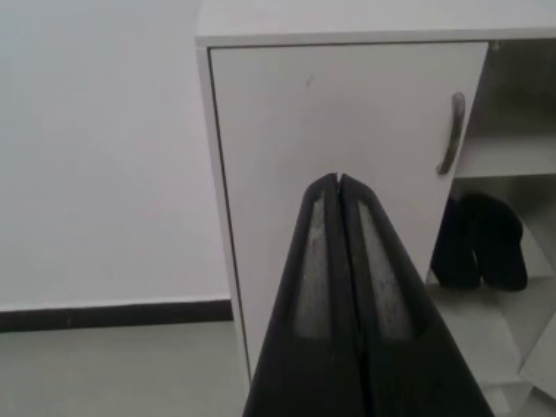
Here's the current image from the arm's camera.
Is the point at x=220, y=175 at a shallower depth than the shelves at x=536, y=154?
yep
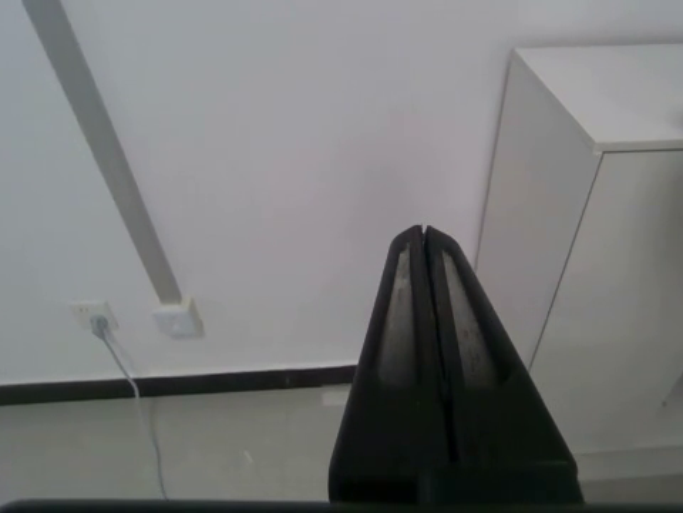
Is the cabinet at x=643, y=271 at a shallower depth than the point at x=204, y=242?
yep
